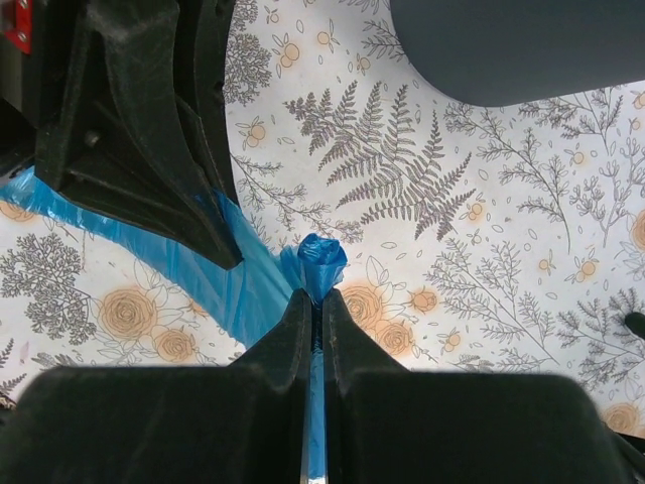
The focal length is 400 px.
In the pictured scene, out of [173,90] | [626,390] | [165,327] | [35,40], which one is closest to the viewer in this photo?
[35,40]

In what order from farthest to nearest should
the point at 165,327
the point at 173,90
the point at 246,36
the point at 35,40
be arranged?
the point at 165,327, the point at 246,36, the point at 173,90, the point at 35,40

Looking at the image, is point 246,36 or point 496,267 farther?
point 496,267

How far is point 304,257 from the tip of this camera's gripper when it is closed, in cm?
2.3

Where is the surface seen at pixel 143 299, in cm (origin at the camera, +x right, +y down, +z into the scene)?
(-13.3, 4.0, 29.1)

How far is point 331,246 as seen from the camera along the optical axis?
13.4 cm

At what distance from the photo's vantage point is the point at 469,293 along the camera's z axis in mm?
324

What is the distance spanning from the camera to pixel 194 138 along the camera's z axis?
0.141 meters

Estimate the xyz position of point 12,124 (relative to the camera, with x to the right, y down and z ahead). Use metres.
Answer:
(-0.108, -0.042, 0.136)

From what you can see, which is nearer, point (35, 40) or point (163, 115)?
point (35, 40)

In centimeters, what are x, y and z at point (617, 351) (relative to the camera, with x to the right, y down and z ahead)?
(26.5, 9.4, 35.2)

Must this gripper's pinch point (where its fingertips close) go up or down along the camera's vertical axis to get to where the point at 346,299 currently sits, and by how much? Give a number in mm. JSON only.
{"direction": "down", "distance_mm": 23}

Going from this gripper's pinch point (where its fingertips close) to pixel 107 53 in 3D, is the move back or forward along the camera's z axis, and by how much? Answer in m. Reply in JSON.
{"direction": "back", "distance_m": 0.059}

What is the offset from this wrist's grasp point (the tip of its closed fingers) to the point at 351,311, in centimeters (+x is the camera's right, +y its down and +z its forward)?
(2.4, 3.2, 16.4)

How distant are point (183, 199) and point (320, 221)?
0.162 meters

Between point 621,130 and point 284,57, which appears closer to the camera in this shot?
point 284,57

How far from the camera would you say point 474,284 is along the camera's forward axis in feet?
1.060

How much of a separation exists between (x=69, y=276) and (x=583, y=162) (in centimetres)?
40.4

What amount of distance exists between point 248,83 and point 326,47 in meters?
0.060

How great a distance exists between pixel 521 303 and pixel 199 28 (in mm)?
318

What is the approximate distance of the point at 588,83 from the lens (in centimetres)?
19.4

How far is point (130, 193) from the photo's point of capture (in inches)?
5.96

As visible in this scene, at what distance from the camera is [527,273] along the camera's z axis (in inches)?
12.89

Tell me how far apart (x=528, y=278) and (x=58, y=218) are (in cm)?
36.3

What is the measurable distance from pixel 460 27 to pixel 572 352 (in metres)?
0.291

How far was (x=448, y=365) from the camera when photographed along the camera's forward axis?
0.333 metres

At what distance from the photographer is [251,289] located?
189 mm
